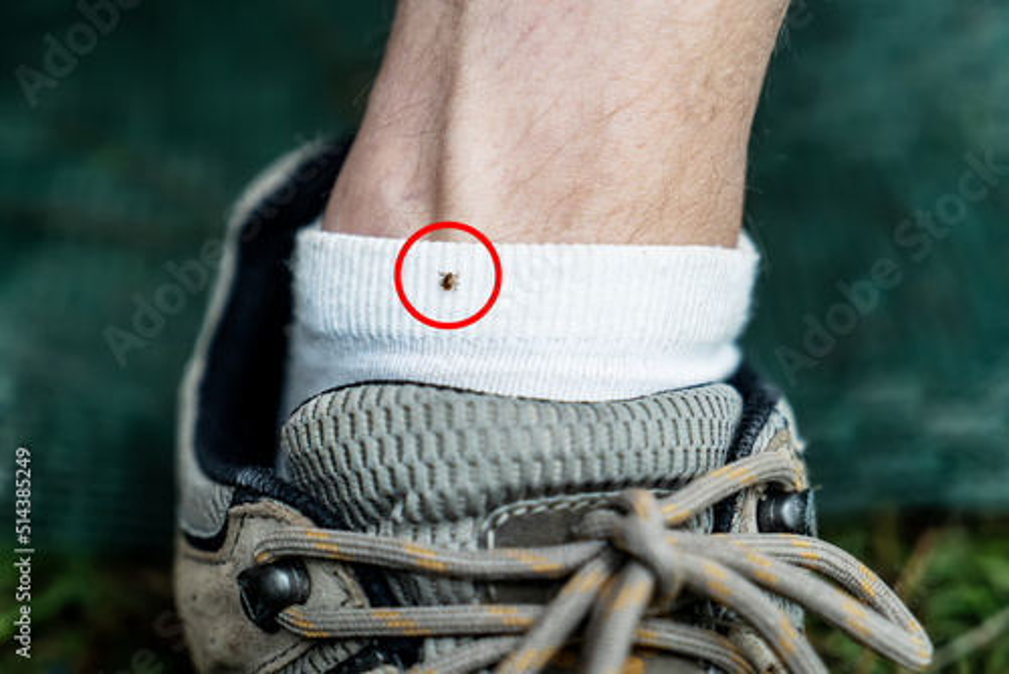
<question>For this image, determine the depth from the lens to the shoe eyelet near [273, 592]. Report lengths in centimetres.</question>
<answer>The shoe eyelet near [273, 592] is at a depth of 25.3 cm.</answer>
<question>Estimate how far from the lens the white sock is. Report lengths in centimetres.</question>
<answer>The white sock has a depth from the camera of 25.2 cm.</answer>
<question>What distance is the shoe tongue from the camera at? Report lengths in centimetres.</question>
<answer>The distance between the lens and the shoe tongue is 24.0 cm.</answer>
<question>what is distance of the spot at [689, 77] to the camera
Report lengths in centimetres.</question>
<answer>By my estimate, the spot at [689, 77] is 25.5 cm from the camera.</answer>
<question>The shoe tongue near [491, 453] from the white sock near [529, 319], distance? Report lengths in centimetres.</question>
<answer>Taking depth into account, the shoe tongue near [491, 453] and the white sock near [529, 319] are 2.6 cm apart.</answer>
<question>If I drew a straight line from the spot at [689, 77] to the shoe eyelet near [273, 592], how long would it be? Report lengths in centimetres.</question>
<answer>Measured in 3D, the distance from the spot at [689, 77] to the shoe eyelet near [273, 592] is 11.8 cm.</answer>
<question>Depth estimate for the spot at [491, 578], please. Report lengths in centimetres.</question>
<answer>In this image, the depth of the spot at [491, 578] is roughly 23.9 cm.</answer>
